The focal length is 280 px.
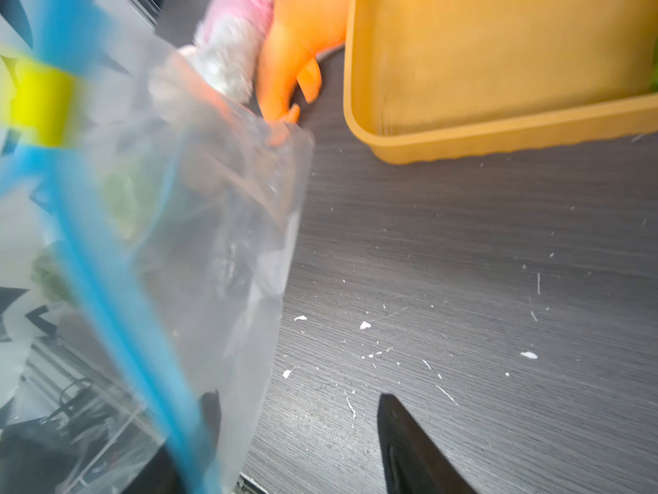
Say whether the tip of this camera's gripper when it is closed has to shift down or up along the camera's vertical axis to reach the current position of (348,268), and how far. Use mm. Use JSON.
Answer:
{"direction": "up", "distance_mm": 29}

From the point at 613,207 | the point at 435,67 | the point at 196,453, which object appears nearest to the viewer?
the point at 196,453

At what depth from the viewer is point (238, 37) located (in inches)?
12.42

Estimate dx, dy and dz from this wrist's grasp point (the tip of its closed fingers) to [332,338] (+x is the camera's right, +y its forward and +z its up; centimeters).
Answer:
(1.0, 20.4, -4.0)

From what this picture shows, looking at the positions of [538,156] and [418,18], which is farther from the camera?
[418,18]

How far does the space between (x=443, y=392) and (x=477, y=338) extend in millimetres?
53

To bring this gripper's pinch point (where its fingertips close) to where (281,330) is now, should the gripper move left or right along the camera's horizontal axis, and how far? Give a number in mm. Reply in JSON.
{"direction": "left", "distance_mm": 51}

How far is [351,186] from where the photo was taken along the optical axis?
32.6 centimetres

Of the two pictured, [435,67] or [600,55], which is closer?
[600,55]

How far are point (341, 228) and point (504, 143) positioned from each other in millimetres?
163

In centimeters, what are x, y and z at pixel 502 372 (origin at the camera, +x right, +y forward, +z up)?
(14.2, 24.1, -9.7)

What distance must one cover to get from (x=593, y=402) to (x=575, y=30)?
0.288 meters

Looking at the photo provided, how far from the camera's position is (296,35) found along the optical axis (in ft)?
1.040

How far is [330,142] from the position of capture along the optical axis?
0.348 meters

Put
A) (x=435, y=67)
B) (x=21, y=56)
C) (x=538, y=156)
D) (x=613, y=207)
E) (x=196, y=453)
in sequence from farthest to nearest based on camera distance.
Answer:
(x=21, y=56), (x=435, y=67), (x=538, y=156), (x=613, y=207), (x=196, y=453)

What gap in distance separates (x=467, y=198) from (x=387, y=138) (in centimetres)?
9.9

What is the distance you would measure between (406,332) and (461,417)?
0.075 meters

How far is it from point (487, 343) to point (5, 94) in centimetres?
79.3

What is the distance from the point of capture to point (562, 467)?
0.217 metres

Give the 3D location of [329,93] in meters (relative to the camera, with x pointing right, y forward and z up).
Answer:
(-0.001, 0.362, 0.186)

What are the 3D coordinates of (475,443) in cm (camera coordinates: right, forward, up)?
(11.9, 23.8, -15.1)

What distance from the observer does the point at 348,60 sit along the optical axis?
26.8 centimetres

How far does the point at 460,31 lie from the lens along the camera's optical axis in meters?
0.306

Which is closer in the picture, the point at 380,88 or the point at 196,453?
the point at 196,453

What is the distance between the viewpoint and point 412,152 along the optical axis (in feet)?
0.853

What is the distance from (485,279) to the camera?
0.851 ft

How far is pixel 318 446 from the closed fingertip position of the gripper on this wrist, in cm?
23.3
